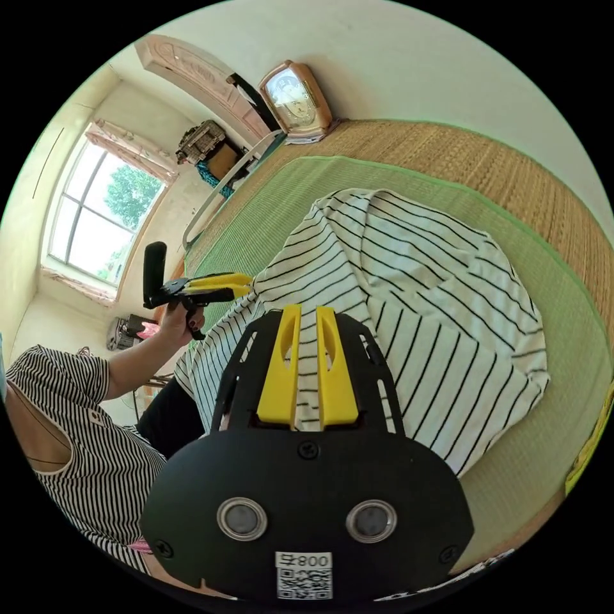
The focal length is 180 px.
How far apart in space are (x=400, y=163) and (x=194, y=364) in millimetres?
713

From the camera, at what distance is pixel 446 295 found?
17.8 cm

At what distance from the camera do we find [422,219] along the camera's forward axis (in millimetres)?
219

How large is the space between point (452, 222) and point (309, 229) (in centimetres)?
26.1

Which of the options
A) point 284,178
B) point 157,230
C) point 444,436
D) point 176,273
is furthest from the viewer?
point 176,273

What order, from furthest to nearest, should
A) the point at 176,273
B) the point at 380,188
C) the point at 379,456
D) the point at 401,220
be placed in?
the point at 176,273 > the point at 380,188 > the point at 401,220 > the point at 379,456

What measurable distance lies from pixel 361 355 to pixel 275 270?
1.000ft

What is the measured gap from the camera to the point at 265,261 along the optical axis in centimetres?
41.0

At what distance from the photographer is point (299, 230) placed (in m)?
0.351

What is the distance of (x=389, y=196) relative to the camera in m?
0.263

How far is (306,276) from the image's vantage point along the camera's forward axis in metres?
0.311

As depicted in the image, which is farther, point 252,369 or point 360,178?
point 360,178

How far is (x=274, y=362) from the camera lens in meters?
0.078

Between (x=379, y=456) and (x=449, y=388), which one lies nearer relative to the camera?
(x=379, y=456)

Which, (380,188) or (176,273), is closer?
(380,188)

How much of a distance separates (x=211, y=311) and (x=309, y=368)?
1.250ft

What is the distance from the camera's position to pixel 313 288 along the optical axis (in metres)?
0.294

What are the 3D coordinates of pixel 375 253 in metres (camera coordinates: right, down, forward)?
(0.104, -0.088, 0.257)

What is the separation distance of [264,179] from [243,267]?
46.4 cm

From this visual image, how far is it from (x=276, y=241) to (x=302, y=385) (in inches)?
13.02

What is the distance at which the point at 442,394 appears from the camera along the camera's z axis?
0.496 ft

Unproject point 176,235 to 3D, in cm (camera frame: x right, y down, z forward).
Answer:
(-215.0, -120.9, 228.0)

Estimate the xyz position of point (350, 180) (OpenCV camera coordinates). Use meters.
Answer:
(0.096, -0.293, 0.335)
